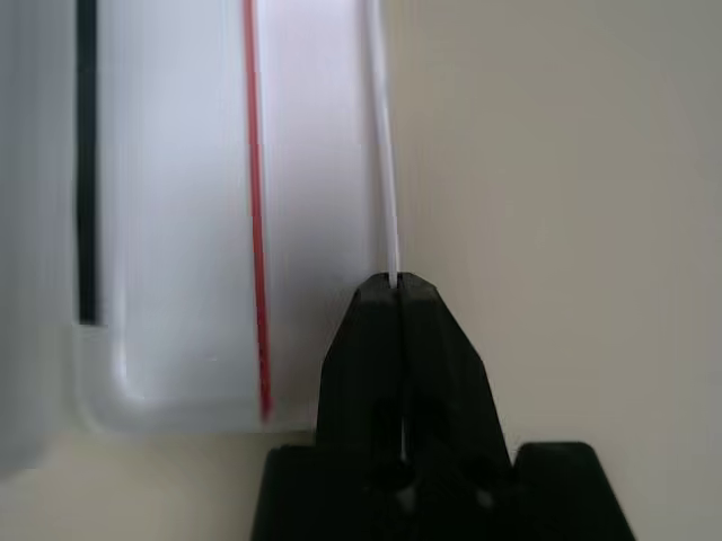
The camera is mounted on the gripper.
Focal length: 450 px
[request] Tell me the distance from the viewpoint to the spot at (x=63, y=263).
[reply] 4.6 in
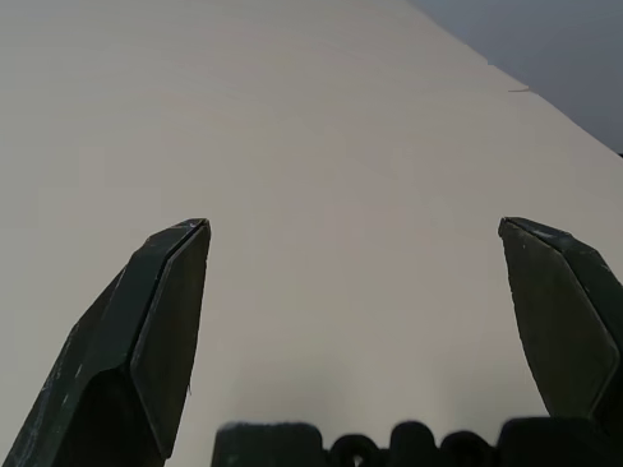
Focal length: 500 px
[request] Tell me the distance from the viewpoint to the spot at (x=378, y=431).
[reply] 7.0 in
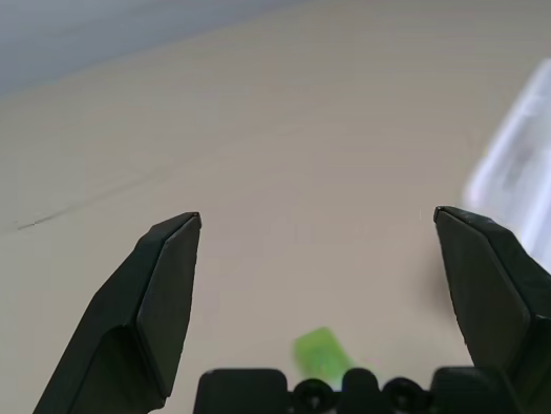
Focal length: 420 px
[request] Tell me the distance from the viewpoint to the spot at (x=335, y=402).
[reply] 2.4 in
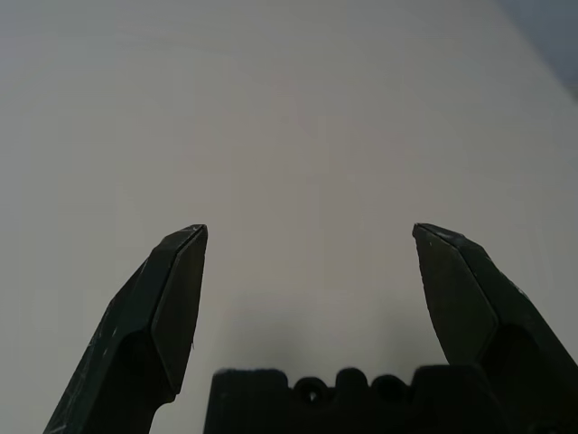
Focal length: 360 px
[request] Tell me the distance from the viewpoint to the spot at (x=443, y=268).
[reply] 4.0 in
